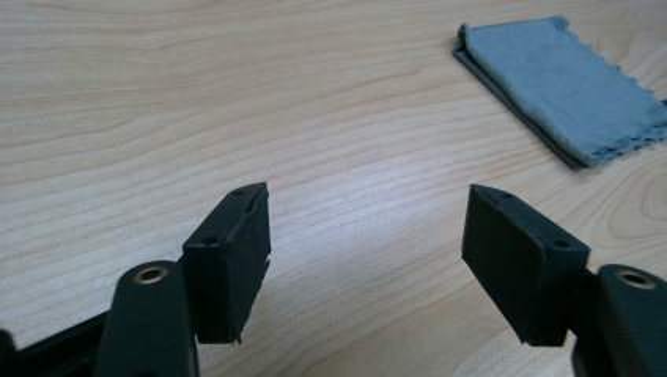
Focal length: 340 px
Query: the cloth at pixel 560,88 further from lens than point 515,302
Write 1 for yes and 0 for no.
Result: 1
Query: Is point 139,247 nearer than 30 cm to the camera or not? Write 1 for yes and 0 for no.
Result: 1
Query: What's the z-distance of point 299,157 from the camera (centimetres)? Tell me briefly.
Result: Close to 15.1 cm.
